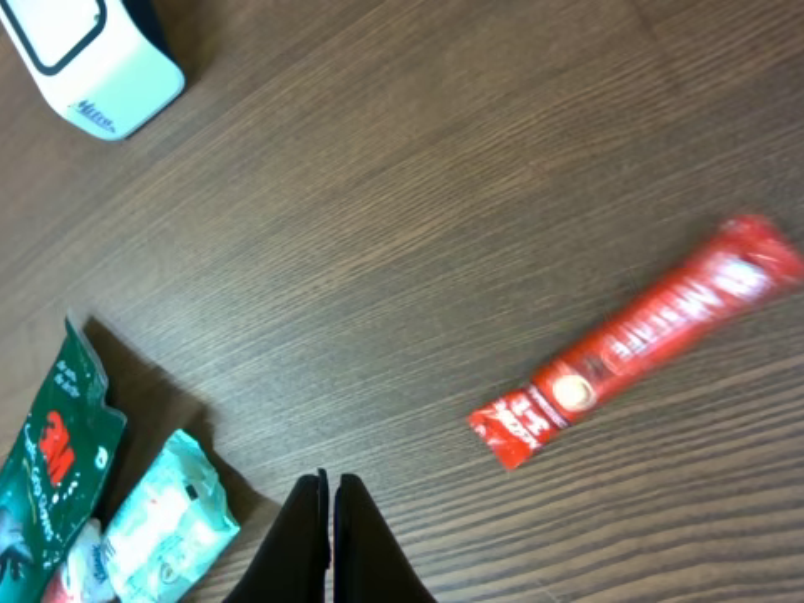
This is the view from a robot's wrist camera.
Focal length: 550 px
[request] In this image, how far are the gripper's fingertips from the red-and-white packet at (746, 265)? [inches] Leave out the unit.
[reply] 8.9
